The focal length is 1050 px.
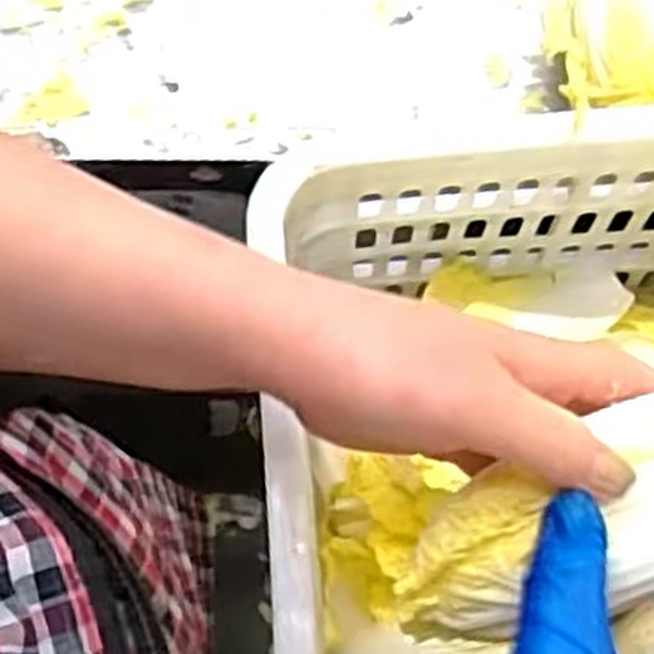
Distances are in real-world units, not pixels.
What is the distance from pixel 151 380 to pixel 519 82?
332mm

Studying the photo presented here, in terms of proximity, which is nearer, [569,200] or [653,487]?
[653,487]

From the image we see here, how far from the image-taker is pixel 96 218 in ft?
1.122

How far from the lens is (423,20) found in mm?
616

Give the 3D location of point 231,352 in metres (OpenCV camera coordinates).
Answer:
(-0.031, 0.008, 0.340)

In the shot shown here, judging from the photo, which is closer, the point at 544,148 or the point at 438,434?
the point at 438,434

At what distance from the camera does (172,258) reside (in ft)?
1.111

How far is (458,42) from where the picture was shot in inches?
24.13

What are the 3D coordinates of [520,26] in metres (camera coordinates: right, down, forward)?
(0.112, -0.174, 0.611)

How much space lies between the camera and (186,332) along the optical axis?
1.112 ft

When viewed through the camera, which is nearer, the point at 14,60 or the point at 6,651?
the point at 6,651

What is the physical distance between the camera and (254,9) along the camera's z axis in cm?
61.6

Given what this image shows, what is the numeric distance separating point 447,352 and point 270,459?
0.124m

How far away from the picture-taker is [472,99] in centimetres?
59.3

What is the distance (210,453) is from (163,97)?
80.5cm

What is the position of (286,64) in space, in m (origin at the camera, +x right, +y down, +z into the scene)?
(-0.023, -0.149, 0.601)

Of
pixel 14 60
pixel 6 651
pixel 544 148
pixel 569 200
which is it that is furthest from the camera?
pixel 14 60

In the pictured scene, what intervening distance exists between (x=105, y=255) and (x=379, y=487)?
0.313 m

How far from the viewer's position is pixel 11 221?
1.114 feet

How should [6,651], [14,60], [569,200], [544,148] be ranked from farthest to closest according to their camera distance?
[14,60] > [569,200] > [544,148] > [6,651]

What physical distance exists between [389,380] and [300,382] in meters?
0.031

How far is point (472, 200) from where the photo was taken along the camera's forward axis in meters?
0.539

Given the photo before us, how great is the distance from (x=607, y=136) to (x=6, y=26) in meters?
0.342
